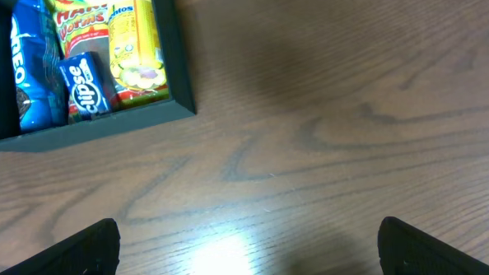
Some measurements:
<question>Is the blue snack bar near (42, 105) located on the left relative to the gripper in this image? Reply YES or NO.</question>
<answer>YES</answer>
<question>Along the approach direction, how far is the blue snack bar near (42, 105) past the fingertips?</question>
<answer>20.7 centimeters</answer>
